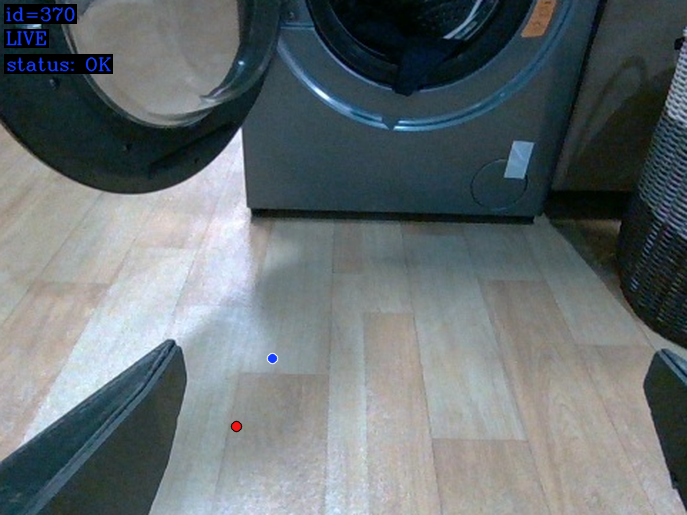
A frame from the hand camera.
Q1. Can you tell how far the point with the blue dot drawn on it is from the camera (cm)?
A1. 86.0 cm

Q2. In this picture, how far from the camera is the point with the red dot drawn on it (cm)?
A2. 75.2 cm

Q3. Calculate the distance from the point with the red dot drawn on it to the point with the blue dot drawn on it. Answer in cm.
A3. 13.4 cm

